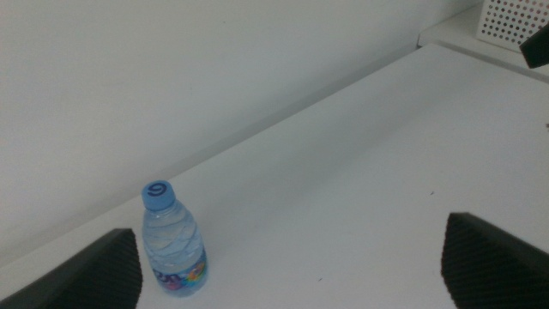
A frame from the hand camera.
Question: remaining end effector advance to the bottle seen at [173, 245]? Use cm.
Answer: Roughly 25.8 cm

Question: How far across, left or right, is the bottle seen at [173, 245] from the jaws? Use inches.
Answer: Left: 4.5 in

